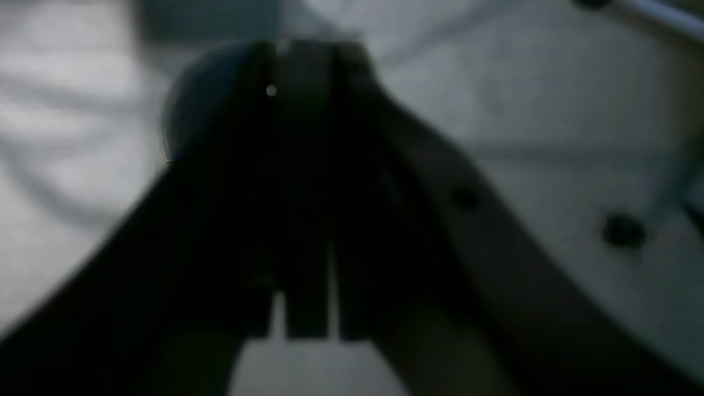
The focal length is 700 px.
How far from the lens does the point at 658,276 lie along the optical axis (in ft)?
3.801

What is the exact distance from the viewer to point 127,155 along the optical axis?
2.792ft

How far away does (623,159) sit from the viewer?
1135 mm

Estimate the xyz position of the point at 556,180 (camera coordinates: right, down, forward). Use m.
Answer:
(0.315, -0.029, 1.098)

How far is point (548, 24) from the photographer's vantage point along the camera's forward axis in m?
1.010

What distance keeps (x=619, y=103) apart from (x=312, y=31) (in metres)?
0.517

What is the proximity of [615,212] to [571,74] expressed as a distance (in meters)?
0.255

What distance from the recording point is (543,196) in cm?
109.4

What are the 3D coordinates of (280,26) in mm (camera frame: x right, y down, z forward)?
(-92, -222, 877)

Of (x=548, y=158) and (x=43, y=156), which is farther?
(x=548, y=158)

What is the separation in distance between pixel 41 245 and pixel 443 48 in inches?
23.07

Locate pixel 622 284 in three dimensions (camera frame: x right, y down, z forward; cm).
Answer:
(44.8, 14.1, 120.1)

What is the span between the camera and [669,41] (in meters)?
1.089

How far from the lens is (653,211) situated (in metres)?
1.177

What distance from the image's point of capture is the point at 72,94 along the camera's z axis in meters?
0.804

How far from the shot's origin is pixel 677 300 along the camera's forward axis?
1.154 meters

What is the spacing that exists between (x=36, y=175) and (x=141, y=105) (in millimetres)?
149

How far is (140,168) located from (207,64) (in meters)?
0.156

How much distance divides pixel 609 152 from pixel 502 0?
1.050ft
